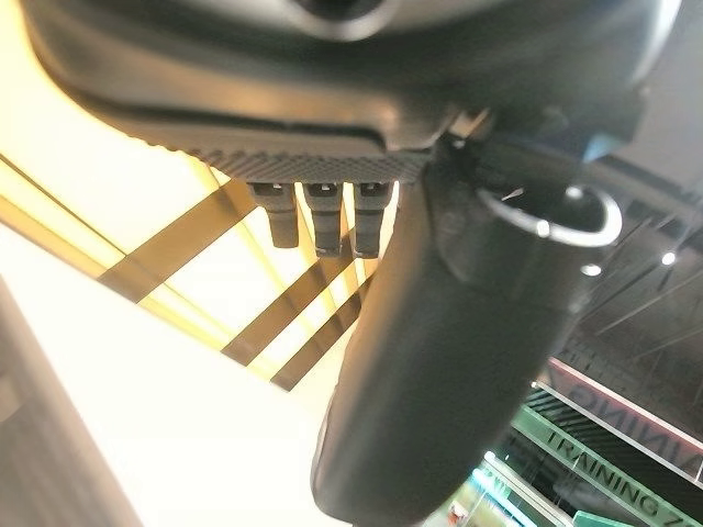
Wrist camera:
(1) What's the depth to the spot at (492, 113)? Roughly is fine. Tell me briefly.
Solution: Looks like 0.05m.
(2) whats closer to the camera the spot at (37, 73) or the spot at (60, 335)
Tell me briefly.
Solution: Pretty sure it's the spot at (60, 335).
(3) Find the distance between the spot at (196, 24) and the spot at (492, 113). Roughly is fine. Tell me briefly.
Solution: Roughly 0.04m.
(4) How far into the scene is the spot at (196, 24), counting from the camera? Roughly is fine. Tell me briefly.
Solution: Estimated at 0.04m.
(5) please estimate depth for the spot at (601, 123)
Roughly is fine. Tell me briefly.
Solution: Close to 0.05m.
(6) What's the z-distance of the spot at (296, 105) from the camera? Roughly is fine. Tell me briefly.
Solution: Roughly 0.05m from the viewpoint.
